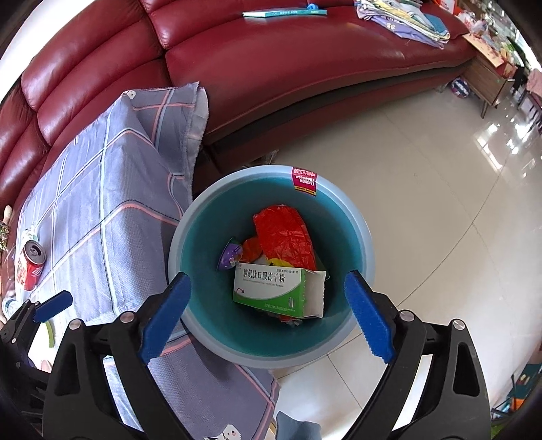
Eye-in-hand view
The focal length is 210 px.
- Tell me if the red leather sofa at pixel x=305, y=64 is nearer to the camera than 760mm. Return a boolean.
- true
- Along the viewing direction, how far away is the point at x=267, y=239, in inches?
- The point at x=267, y=239 sits about 13.5in away.
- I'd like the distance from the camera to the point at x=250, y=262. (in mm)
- About 377mm.
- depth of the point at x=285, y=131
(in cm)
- 56.5cm from the camera.
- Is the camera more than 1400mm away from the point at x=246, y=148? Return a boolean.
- false
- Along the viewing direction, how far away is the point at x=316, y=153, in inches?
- I'd say 29.4in.
